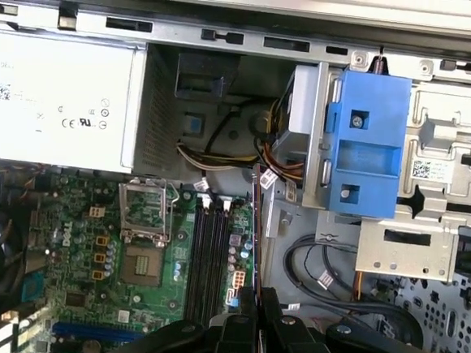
> teleop here, will the blue drive bracket fit between the pads at 6 cm open? Yes or no?
yes
> Find which of the blue drive bracket and the green motherboard lies farther from the camera.
the green motherboard
> Length of the blue drive bracket (longest side)?
roughly 8.2 cm
> the processor socket or the silver power supply nearer to camera
the silver power supply
